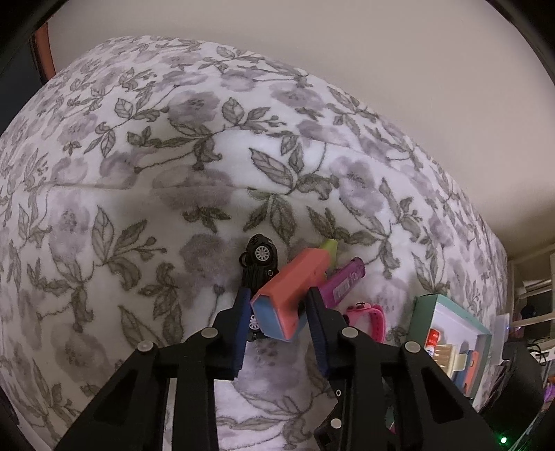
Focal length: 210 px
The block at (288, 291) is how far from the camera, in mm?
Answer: 117 mm
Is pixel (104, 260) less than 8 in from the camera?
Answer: yep
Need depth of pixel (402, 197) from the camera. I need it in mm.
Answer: 232 mm
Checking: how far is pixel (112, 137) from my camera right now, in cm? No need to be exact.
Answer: 17 cm
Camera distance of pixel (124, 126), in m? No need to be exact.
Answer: 0.17 m
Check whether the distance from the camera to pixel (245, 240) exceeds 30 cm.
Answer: nope
